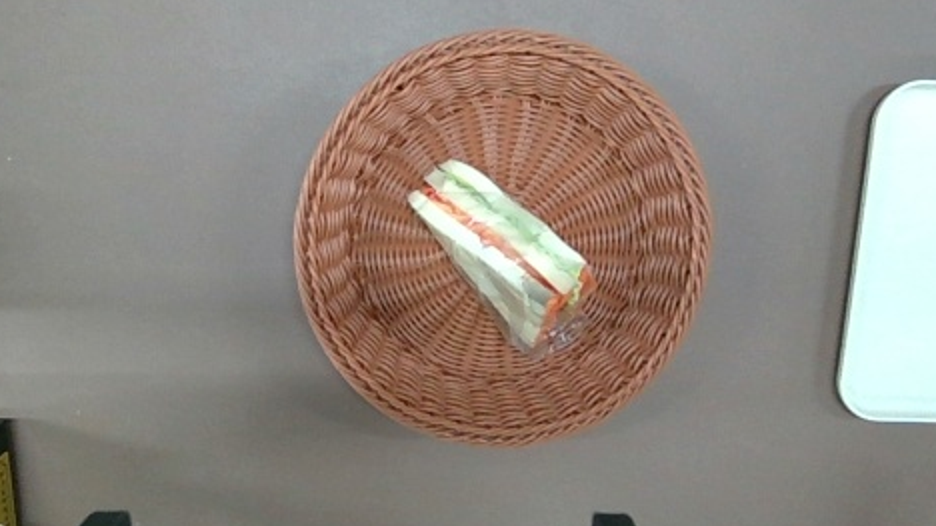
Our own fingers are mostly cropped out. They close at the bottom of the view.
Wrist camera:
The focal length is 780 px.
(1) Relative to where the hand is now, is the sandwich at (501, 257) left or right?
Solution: right
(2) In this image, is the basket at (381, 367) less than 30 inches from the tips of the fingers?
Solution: yep
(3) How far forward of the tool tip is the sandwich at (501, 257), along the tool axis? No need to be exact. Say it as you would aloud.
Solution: thirteen inches
